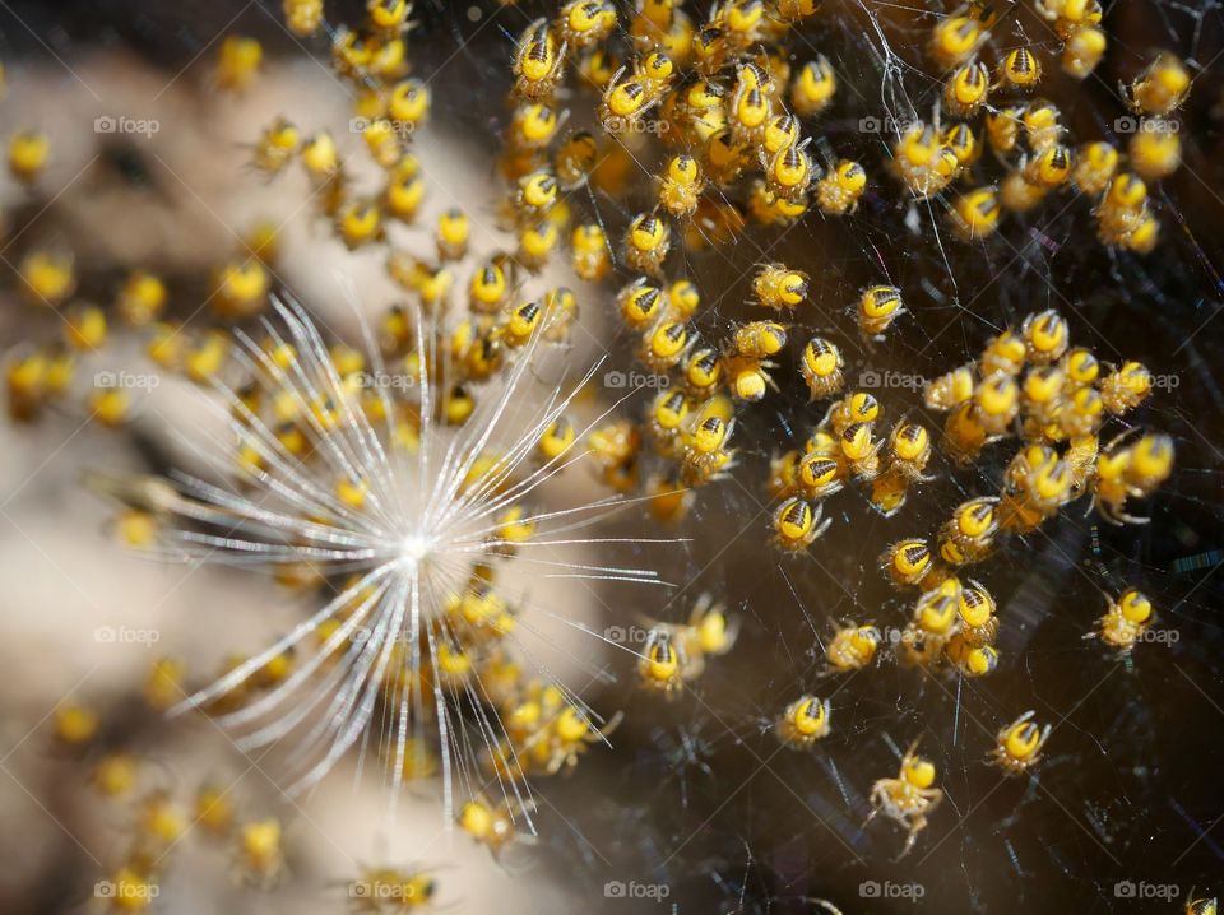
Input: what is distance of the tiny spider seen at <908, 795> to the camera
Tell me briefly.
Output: It's 50 mm away.
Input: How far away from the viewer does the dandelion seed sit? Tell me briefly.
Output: Maybe 50 mm.
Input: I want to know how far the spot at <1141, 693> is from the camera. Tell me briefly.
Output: I'd say 50 mm.
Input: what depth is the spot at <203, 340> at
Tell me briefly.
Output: Roughly 54 mm from the viewpoint.
